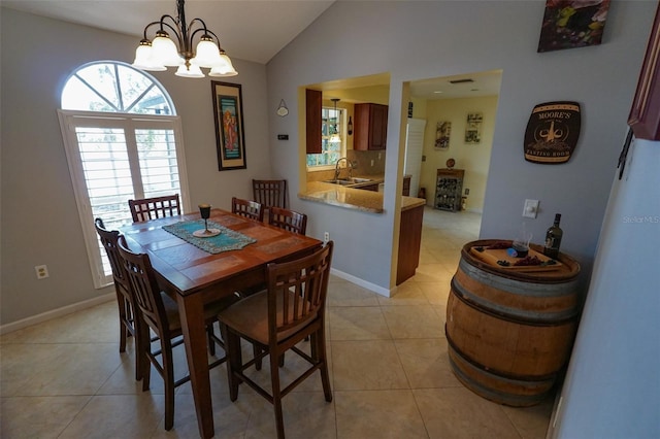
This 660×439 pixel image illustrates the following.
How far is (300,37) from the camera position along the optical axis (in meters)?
3.18

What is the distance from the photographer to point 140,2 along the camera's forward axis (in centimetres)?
227

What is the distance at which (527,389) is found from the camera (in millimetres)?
1676

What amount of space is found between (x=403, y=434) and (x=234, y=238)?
1.58 meters

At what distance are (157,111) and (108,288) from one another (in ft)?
6.09

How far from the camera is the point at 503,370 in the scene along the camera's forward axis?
5.48 ft

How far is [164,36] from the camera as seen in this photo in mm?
1565

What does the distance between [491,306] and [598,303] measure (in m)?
0.73

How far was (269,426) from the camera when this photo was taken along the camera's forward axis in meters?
1.63

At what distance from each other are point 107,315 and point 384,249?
2.67 metres

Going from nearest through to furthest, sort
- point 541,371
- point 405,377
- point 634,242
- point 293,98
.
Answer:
point 634,242 < point 541,371 < point 405,377 < point 293,98

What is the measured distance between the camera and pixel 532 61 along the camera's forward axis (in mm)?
1833

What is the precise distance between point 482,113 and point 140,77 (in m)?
6.06

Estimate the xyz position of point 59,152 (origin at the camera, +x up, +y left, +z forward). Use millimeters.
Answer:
(567, 2271, 2406)

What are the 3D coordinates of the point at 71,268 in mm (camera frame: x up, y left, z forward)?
(-449, 2366, 2627)

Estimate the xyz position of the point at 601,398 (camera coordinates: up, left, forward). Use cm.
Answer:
(-46, -70, 74)

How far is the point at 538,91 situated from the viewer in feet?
6.03

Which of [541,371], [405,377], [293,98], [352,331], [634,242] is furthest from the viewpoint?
[293,98]

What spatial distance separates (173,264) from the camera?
1618mm

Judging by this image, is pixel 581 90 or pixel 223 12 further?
pixel 223 12

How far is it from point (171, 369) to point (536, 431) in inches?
81.3

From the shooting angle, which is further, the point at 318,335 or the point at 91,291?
the point at 91,291

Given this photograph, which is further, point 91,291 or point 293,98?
point 293,98
